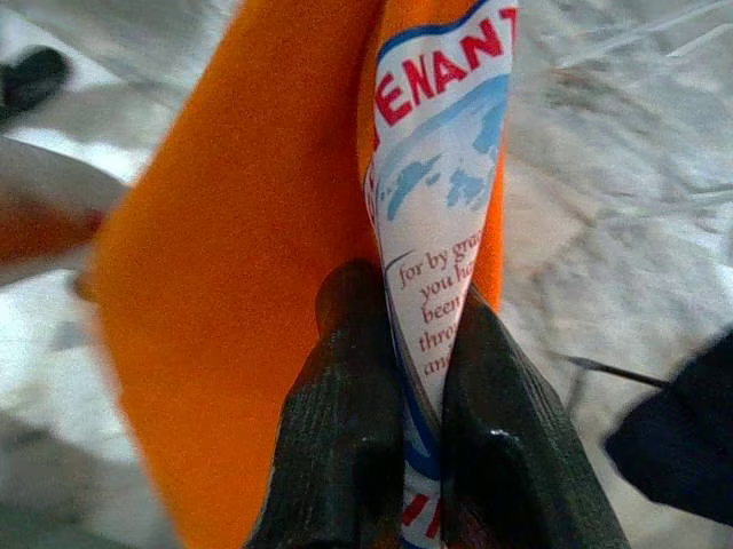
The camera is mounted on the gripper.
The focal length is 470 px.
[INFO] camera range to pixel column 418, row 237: 60 mm
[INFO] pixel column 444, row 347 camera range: 63 mm
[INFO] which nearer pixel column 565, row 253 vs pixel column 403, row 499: Pixel column 403, row 499
